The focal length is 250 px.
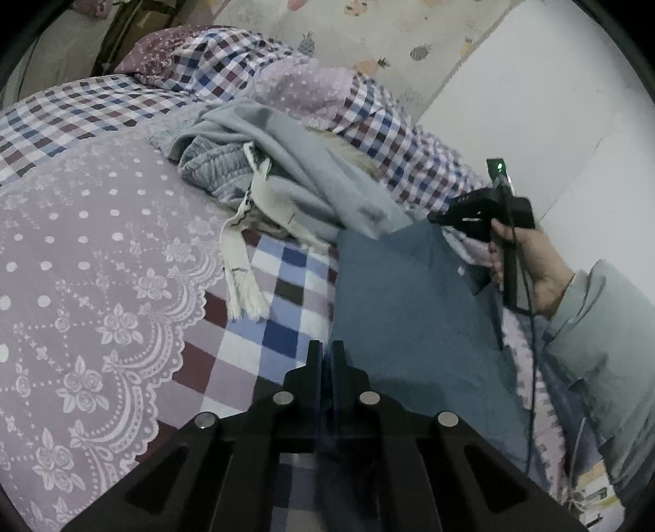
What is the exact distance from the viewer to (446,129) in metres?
0.913

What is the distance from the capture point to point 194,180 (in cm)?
22.1

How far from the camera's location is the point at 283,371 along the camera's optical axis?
147mm

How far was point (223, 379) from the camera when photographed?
0.393ft

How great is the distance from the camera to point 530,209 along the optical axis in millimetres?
213

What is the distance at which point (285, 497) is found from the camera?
0.281 ft

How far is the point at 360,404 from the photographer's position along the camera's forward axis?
75mm

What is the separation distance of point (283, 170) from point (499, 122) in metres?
1.283

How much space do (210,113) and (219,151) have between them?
0.088 m

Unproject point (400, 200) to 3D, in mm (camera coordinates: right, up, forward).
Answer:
(225, 242, 673)

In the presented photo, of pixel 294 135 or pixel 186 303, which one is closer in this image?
pixel 186 303

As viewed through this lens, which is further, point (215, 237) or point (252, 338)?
point (215, 237)

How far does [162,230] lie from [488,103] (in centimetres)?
138.4

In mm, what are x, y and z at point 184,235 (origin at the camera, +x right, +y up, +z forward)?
(-112, 40, 180)

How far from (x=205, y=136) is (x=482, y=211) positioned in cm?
35.6

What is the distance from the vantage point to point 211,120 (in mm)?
232

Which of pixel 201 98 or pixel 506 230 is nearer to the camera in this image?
pixel 506 230

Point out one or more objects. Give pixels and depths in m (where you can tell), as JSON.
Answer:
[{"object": "bed", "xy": [287, 295], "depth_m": 0.199}, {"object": "pale green sleeve", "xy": [606, 327]}, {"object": "cream fringed scarf", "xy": [242, 262], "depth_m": 0.196}, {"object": "lilac quilt", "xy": [82, 266]}, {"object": "blue garment", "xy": [409, 319]}]
